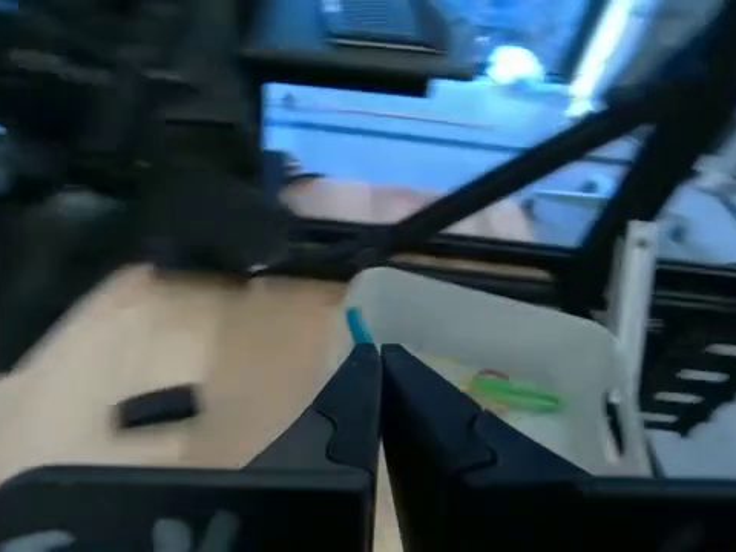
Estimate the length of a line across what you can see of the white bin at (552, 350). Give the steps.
Real span ≈ 19.9 cm
Edges: (380, 268), (642, 428)
Span in the image = √((642 − 380)² + (428 − 268)²) = 307 px
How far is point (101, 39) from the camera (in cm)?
18.4
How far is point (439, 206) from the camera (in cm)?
41.9
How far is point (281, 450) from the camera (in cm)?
6.2
